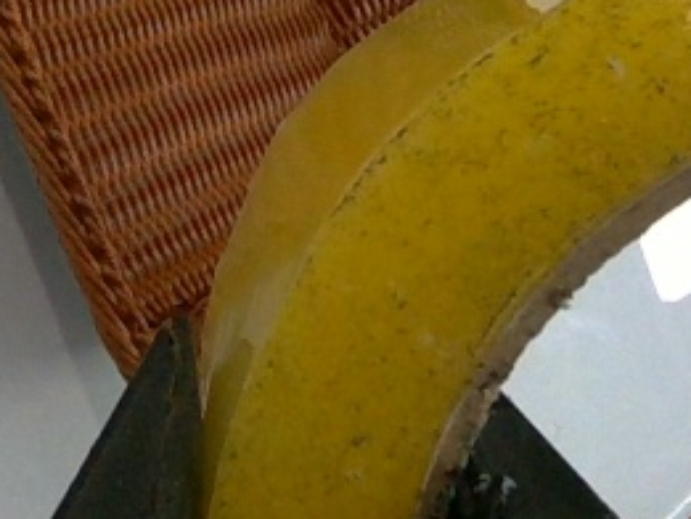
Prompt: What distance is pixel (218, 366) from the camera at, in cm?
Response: Around 9 cm

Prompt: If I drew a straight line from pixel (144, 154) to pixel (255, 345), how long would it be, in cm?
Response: Around 34 cm

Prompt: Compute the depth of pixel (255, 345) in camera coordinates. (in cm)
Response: Around 8 cm

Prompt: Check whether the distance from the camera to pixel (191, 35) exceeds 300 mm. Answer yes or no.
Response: Yes

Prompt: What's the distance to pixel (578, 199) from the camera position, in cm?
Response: Around 8 cm

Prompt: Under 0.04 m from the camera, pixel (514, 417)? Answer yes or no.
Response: No

